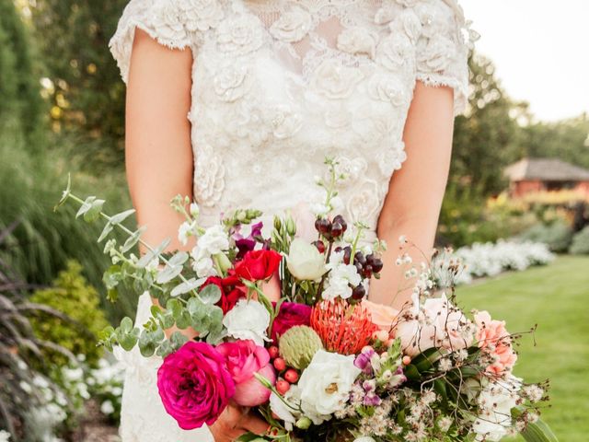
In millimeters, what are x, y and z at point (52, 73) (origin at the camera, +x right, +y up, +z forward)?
(-5618, 3435, 15992)

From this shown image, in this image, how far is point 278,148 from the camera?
196 centimetres

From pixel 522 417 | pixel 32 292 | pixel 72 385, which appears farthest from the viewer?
pixel 32 292

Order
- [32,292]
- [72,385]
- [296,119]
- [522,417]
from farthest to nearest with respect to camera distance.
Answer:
[32,292] > [72,385] > [296,119] > [522,417]

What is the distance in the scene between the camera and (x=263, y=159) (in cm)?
198

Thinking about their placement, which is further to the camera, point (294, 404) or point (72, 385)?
point (72, 385)

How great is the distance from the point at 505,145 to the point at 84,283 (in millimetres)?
20095

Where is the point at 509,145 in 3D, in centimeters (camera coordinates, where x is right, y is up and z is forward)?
(739, 258, 2366)

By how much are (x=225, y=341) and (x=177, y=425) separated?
29.8 inches

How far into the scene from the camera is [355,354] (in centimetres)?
126

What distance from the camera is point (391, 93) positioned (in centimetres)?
192

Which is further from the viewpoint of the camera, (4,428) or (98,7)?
(98,7)

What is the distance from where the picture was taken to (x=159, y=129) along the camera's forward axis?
6.05 ft

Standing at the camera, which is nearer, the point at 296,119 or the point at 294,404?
the point at 294,404

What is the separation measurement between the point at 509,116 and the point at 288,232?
23434 millimetres

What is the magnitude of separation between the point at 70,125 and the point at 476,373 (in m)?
15.8

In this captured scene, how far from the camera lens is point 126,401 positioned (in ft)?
6.79

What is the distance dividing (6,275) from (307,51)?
3886 millimetres

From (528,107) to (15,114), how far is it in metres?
41.6

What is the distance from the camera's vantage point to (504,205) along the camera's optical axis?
23.4 metres

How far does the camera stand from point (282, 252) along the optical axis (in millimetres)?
1359

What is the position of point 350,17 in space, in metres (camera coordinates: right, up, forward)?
(0.16, 0.60, 2.02)

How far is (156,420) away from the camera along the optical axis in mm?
1968
